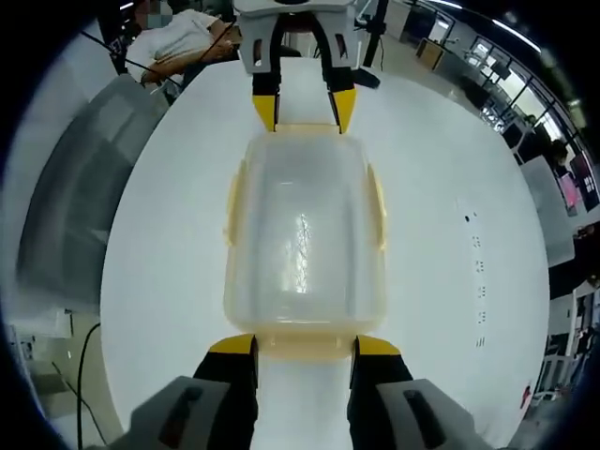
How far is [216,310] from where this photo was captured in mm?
192

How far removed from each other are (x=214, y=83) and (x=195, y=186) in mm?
315

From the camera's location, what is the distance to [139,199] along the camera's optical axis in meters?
0.225

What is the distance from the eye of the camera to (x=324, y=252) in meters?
0.180

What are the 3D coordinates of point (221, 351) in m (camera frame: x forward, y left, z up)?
(0.080, 0.039, -0.055)

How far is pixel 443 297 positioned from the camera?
211 mm

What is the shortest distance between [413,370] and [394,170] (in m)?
0.287

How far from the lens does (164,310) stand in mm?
184

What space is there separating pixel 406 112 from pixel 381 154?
0.189 meters

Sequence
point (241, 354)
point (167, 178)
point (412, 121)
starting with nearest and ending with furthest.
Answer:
1. point (241, 354)
2. point (167, 178)
3. point (412, 121)

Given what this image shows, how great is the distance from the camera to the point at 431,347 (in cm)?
18.9

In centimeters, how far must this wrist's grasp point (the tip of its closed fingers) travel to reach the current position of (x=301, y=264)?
5.9

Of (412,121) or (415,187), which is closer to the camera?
(415,187)

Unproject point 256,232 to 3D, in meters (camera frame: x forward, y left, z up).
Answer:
(0.185, 0.043, 0.006)

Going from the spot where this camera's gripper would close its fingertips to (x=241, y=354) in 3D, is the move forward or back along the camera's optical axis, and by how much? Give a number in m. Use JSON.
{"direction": "back", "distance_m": 0.048}

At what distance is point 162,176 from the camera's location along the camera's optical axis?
0.239 metres

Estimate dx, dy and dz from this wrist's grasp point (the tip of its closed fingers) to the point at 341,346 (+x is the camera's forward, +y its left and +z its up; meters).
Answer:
(-0.019, -0.014, -0.012)

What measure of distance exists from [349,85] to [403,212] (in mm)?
177

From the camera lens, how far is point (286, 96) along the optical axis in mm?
307

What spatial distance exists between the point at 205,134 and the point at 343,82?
0.239 metres

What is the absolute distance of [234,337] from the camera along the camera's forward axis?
94mm

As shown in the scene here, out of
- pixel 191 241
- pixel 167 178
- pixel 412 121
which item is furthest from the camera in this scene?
pixel 412 121

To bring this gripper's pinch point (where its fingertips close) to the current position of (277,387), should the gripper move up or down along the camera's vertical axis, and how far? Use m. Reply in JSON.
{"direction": "down", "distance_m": 0.107}

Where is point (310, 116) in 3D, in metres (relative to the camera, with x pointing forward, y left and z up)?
(0.288, -0.016, 0.208)

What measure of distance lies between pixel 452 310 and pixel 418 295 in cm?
7.2

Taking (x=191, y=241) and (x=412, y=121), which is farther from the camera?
(x=412, y=121)
